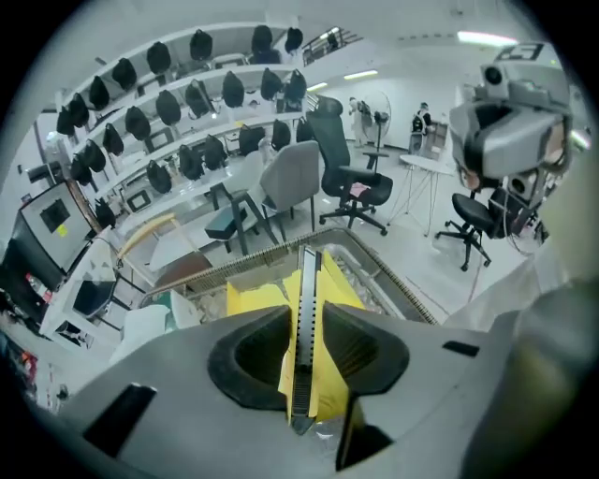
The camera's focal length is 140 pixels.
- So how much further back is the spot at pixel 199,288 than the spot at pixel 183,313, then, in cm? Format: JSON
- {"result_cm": 12.3}
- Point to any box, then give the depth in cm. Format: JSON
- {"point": [403, 295], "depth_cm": 22.4}
